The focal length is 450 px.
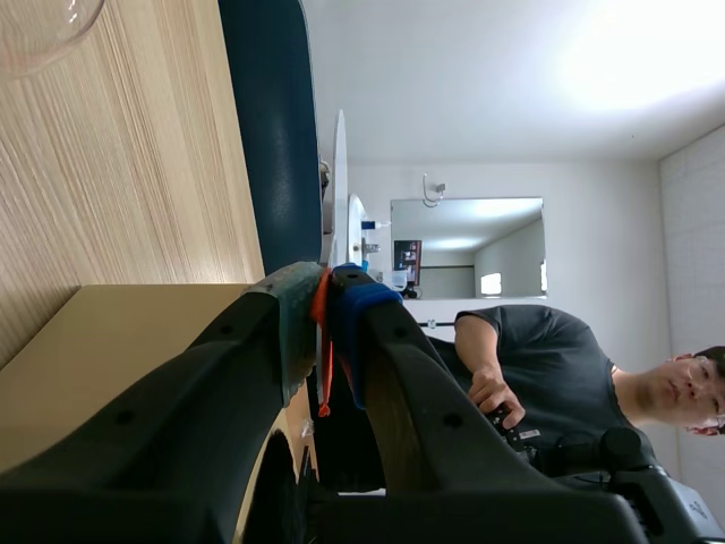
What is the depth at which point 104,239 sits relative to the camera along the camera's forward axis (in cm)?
26.6

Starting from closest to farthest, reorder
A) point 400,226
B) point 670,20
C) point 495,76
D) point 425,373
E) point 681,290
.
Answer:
point 425,373
point 670,20
point 495,76
point 681,290
point 400,226

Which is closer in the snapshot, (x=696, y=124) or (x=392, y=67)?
(x=392, y=67)

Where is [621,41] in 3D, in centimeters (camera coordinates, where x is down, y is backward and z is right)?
(-78.4, -150.0, 86.6)

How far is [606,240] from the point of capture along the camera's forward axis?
8.238 feet

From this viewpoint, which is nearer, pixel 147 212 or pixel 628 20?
pixel 147 212

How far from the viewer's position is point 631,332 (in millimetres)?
2452

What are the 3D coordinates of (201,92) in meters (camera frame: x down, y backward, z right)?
(-0.164, -0.407, -0.156)

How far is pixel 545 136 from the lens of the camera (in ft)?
7.40

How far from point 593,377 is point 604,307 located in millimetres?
1621

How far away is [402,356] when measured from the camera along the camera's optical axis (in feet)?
0.25

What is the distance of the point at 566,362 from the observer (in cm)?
106.2

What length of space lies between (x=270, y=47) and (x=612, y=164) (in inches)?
100.69

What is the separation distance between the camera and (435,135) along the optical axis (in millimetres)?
2283

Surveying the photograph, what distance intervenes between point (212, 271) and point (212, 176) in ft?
0.31

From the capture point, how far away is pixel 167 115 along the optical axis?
34.3 centimetres

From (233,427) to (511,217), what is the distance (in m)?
2.84

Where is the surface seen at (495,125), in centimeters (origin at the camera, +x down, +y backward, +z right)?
(-70.5, -215.2, 61.6)

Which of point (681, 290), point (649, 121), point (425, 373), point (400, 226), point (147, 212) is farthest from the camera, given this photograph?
point (400, 226)

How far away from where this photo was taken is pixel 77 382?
18.5 centimetres

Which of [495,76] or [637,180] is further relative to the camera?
[637,180]

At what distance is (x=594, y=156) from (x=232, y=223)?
2.54m

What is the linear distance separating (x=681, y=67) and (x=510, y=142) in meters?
0.82
